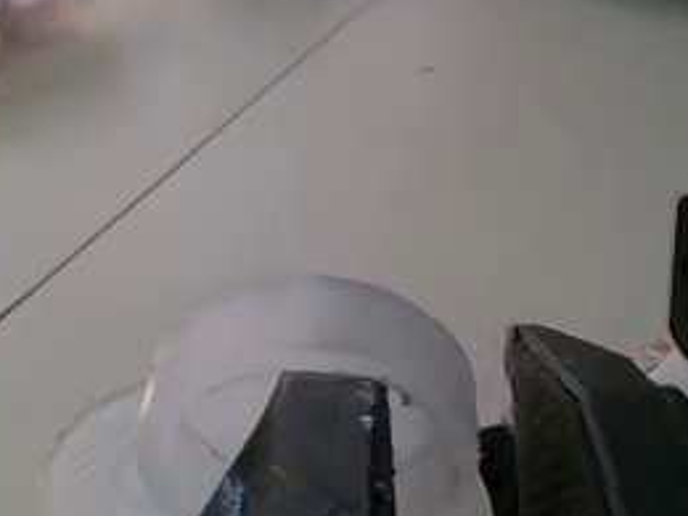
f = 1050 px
**Can you tell how far the point at (x=316, y=30) is from the camera? I need it in centimetres. Format: JSON**
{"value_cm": 63.0}

**Estimate depth: the point at (x=284, y=99). I need it in centimetres. Format: JSON**
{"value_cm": 56.5}

**Estimate the camera's range to the point at (x=181, y=427). I need it in centimetres. Format: JSON**
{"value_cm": 11.1}

